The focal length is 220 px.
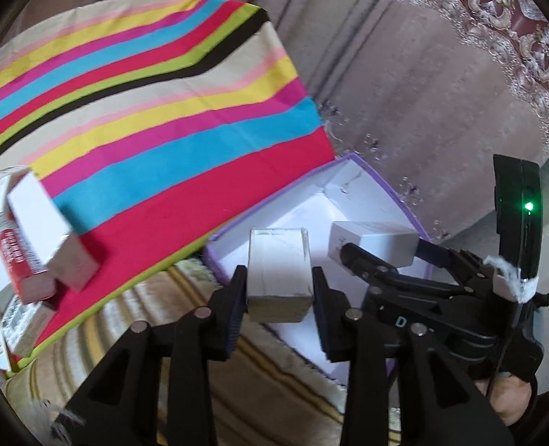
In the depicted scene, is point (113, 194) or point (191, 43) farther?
point (191, 43)

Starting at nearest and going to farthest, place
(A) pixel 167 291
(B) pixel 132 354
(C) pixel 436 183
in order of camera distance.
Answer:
(B) pixel 132 354 → (A) pixel 167 291 → (C) pixel 436 183

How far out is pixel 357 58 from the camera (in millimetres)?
650

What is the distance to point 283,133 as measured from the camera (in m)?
0.361

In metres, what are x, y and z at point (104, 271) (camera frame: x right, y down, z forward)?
(-0.163, 0.047, 0.162)

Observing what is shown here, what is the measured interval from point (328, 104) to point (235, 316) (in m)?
1.025

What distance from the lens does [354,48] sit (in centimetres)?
60.2

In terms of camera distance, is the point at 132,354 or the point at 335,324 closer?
the point at 132,354

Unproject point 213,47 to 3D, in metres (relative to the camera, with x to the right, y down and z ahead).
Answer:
(-0.132, -0.379, 0.353)

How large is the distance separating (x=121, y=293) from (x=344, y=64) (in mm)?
983

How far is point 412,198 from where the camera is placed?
0.797 m

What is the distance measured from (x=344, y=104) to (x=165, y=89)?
0.775 m

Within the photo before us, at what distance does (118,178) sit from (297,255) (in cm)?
23.3

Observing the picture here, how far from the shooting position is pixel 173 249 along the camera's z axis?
0.669ft

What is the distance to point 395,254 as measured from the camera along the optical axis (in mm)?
179

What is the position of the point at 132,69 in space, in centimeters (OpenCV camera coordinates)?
(-29.5, -31.5, 30.1)

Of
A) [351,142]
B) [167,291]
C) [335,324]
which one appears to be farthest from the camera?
[351,142]

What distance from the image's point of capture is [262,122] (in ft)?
1.164

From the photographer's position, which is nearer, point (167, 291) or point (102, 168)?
point (167, 291)

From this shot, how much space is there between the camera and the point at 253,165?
0.998 ft

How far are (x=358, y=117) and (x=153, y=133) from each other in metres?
0.840

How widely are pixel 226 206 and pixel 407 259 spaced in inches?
8.07

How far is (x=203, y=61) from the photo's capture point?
0.361 metres
